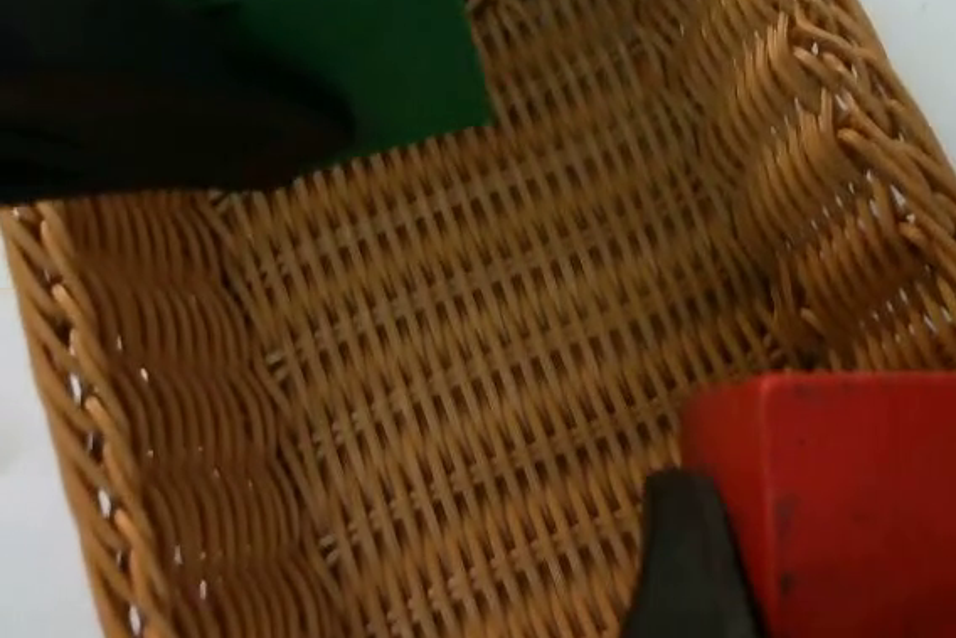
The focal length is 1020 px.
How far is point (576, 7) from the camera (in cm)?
30.1
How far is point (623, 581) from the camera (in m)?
0.248
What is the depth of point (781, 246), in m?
0.264
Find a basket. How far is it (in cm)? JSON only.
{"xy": [364, 401], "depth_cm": 26.4}
